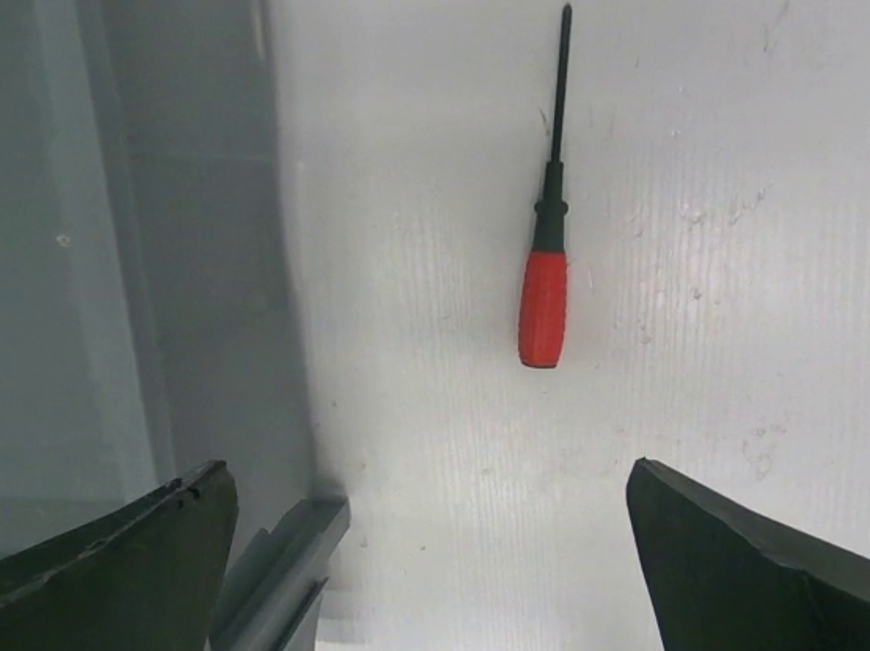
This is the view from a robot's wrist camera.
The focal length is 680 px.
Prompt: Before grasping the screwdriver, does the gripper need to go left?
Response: no

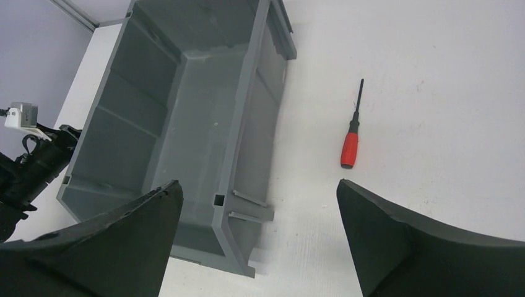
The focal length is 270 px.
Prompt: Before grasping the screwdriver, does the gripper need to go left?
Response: no

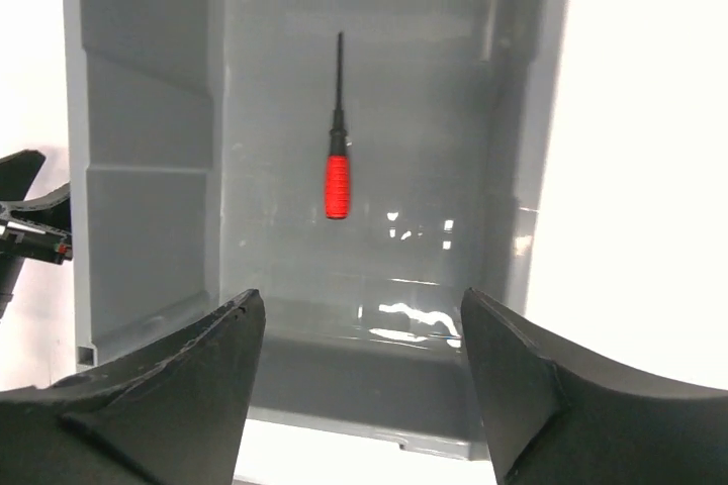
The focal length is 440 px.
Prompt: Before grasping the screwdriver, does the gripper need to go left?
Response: yes

